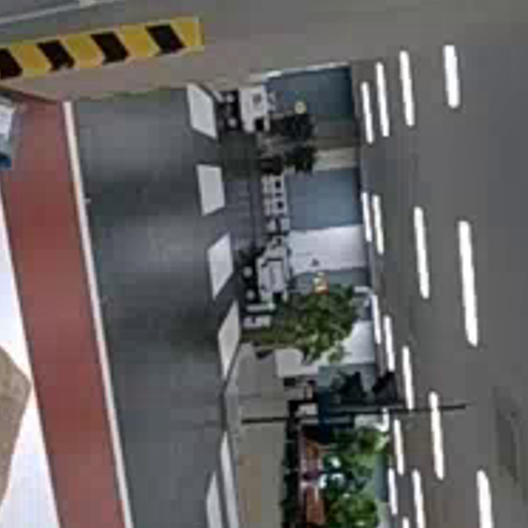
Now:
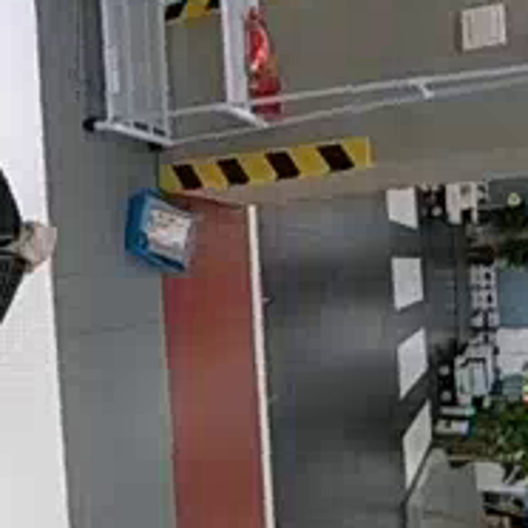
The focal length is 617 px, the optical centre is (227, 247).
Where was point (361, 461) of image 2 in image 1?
[184, 359]
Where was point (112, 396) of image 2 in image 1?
out of view
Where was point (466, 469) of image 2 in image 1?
[270, 359]
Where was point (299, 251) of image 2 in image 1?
[114, 156]
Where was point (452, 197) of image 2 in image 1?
[246, 106]
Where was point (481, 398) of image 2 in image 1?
[280, 293]
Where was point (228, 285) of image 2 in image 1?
[52, 185]
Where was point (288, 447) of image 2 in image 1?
[121, 346]
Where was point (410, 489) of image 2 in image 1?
[226, 381]
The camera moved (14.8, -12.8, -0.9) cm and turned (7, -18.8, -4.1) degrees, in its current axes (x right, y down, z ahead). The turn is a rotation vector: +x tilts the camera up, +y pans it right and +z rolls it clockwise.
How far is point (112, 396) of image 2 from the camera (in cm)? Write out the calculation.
Same point in image 1: out of view, so can't triangulate
Depth by eye: about 198.5 cm
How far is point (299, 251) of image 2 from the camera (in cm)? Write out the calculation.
Same point in image 1: (114, 156)
Lens distortion: small
Corrected for the turn = (114, 156) rotated by (-7, 18.8, 4.1) degrees = (323, 232)
Disparity in x = 323 - 299 = 24 px
Pixels from centre = 323 - 227 = 96 px
Depth = (focal length * move right - pixels from centre * move ahead) / disparity = (617 * 14.8 - 96 * (-0.9)) / 24 = (9131.6 - (-86.4)) / 24 = 9218 / 24 = 384.1 cm
